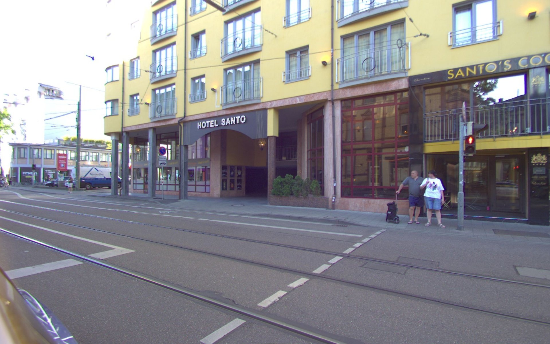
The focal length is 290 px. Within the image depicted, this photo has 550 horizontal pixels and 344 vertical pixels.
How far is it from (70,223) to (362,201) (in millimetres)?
10965

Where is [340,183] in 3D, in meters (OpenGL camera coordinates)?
(3.11, -0.51, -12.70)

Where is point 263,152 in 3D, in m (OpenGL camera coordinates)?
(-0.62, 1.51, -23.52)

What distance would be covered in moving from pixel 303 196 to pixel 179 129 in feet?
41.2

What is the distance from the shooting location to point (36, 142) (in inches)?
2077

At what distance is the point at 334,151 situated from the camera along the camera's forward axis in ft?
41.8

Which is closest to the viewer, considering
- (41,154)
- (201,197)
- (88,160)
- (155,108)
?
(155,108)

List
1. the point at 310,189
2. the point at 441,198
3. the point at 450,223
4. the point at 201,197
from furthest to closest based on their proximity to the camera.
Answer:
1. the point at 201,197
2. the point at 310,189
3. the point at 450,223
4. the point at 441,198

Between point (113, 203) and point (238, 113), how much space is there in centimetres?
993

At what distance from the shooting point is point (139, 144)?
2733 centimetres

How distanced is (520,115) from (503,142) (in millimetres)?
1406

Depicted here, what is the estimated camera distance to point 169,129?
21.6 metres

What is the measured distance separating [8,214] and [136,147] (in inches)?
522

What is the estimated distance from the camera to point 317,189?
44.2 ft

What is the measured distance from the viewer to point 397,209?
384 inches

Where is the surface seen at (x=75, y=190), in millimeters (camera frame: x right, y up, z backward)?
(-21314, -2099, -31135)

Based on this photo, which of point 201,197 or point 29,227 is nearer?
point 29,227

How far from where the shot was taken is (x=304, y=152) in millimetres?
16003

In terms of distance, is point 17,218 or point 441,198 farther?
point 17,218

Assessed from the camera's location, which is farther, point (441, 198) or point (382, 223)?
point (382, 223)

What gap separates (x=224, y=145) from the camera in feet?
68.5

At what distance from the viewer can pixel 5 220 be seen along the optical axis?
388 inches

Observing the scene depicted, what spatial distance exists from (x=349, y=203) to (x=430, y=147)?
3.81 m
